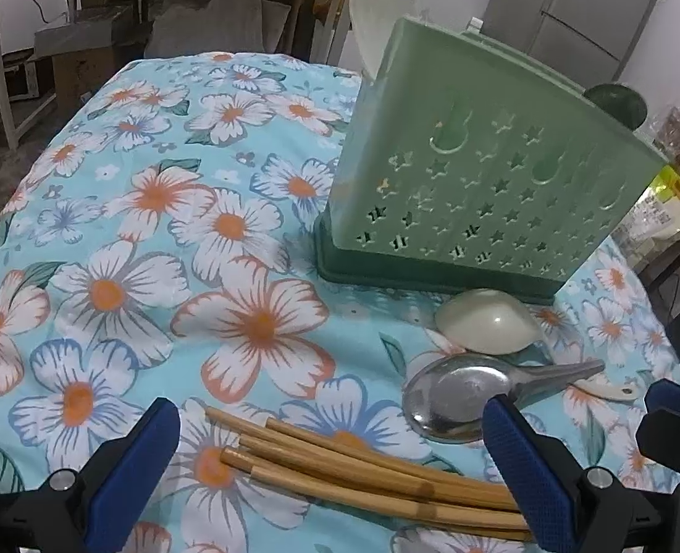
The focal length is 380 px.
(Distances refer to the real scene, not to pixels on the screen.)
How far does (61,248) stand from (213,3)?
1.386 m

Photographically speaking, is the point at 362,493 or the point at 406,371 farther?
the point at 406,371

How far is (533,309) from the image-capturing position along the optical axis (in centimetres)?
23.9

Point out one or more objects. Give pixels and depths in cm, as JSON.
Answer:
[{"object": "green perforated utensil holder", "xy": [477, 195], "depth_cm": 17.2}, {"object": "steel ladle", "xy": [459, 391], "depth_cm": 17.3}, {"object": "cream plastic spoon", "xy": [488, 320], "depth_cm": 19.1}, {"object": "round table", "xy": [96, 287], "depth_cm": 14.7}]

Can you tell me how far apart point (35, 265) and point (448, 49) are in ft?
0.684

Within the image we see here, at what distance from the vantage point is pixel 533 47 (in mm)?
1408

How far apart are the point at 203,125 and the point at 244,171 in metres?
0.069

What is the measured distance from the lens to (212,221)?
0.628 feet

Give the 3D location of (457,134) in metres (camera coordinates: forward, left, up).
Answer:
(0.144, -0.049, 0.059)

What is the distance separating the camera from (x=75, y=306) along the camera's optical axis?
140mm

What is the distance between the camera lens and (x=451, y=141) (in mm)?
147

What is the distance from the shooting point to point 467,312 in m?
0.197

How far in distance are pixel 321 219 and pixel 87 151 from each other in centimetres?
18.6

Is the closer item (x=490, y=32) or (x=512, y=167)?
(x=512, y=167)

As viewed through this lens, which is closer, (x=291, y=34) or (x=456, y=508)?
(x=456, y=508)

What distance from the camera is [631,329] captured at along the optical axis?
0.255 metres

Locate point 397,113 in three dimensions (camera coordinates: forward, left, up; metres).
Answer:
(0.137, -0.022, 0.064)

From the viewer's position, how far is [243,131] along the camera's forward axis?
26.2 cm
